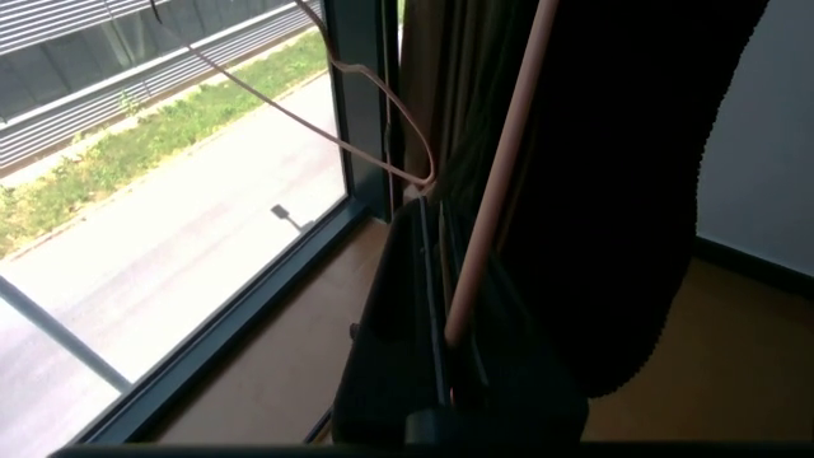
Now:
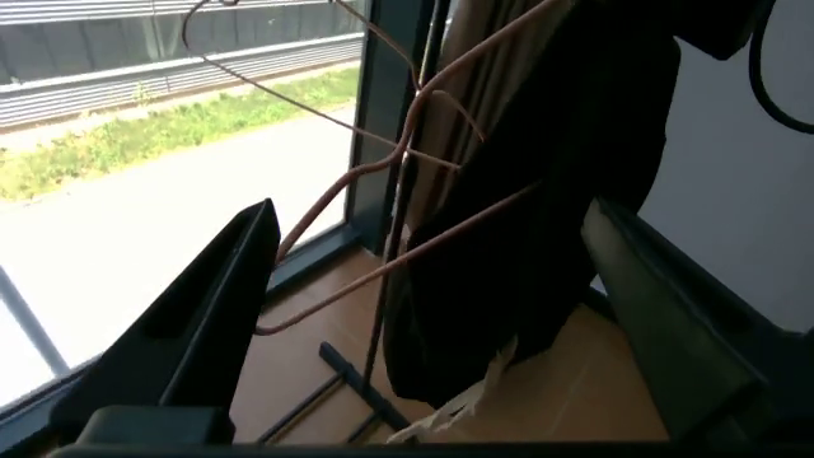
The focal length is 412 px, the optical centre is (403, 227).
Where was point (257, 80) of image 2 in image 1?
[235, 63]
